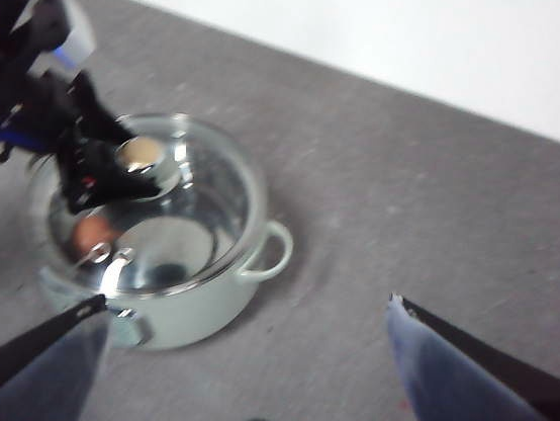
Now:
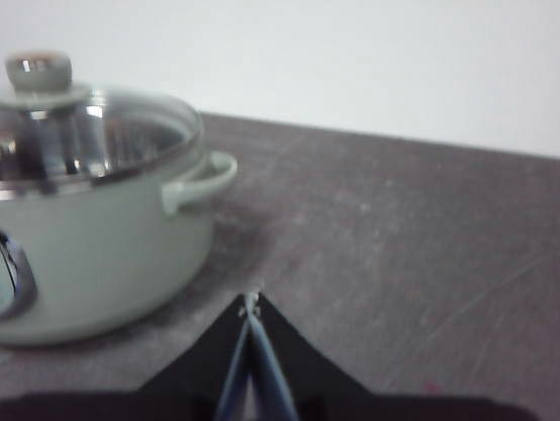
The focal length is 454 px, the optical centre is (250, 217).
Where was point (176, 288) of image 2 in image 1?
[239, 312]
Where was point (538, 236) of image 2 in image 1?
[528, 261]
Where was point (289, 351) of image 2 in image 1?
on the gripper
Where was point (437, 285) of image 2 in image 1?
[431, 310]
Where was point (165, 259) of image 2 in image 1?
[235, 304]
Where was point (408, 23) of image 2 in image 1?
[478, 1]
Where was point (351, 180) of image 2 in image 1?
[386, 170]
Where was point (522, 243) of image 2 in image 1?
[512, 268]
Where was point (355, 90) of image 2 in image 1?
[410, 52]
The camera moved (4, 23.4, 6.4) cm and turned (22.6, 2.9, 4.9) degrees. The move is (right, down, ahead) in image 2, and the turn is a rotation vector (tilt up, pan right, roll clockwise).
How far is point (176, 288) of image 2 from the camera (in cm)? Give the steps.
Match in image 1: (239, 312)
Lens distortion: small
Without the rotation = (239, 312) rotated by (-22.6, -2.9, -4.9) degrees = (230, 530)
Disparity in y = 530 - 288 = 242 px
Pixels from centre = 530 - 217 = 313 px
Depth = (focal length × move down - pixels from centre × move ahead) / disparity = (454 × 23.4 - 313 × 6.4) / 242 = (10623.6 - 2003.2) / 242 = 8620.4 / 242 = 35.6 cm
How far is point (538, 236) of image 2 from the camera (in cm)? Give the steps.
Match in image 1: (528, 261)
Lens distortion: small
Without the rotation = (528, 261) rotated by (-22.6, -2.9, -4.9) degrees = (537, 428)
Disparity in y = 428 - 236 = 192 px
Pixels from centre = 428 - 217 = 211 px
Depth = (focal length × move down - pixels from centre × move ahead) / disparity = (454 × 23.4 - 211 × 6.4) / 192 = (10623.6 - 1350.4) / 192 = 9273.2 / 192 = 48.3 cm
